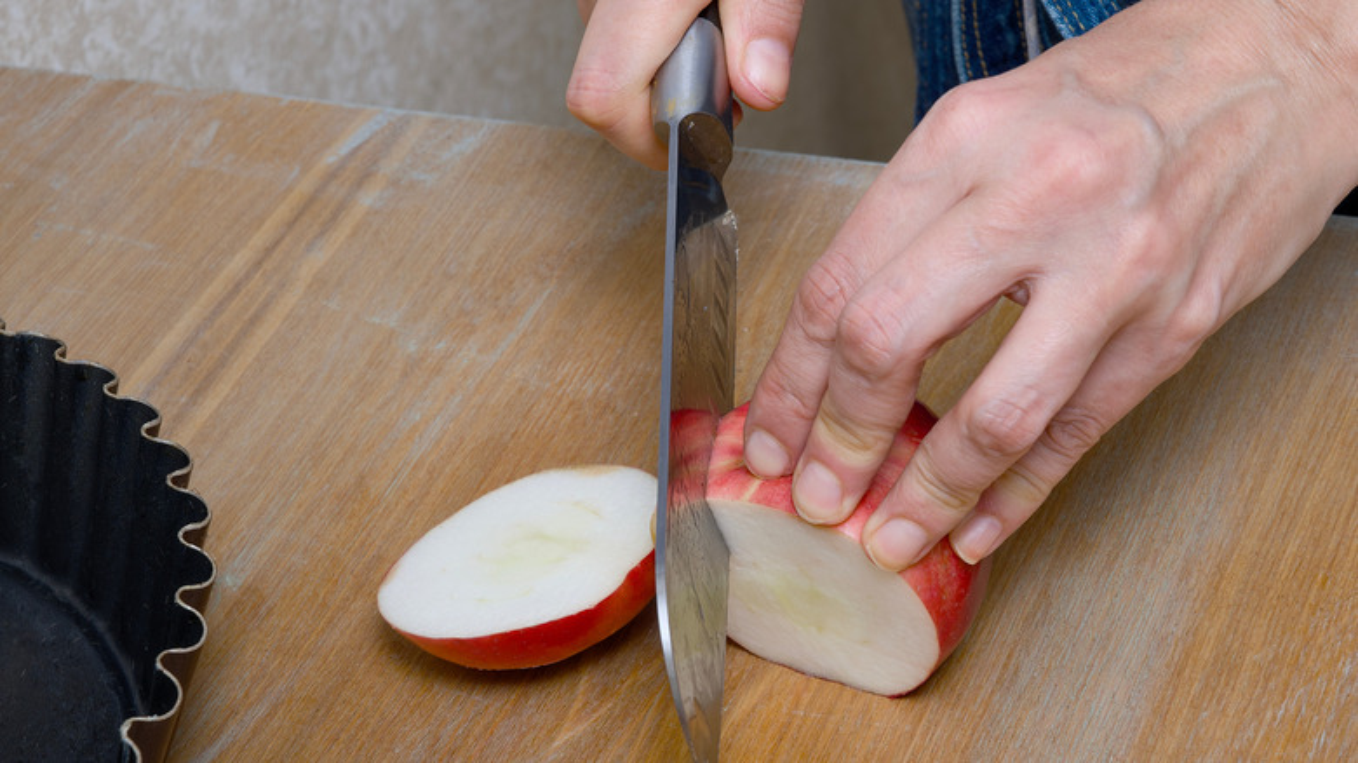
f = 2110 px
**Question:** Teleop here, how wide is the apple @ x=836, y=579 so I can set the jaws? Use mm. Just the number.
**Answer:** 63

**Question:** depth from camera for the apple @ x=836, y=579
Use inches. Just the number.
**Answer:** 17.7

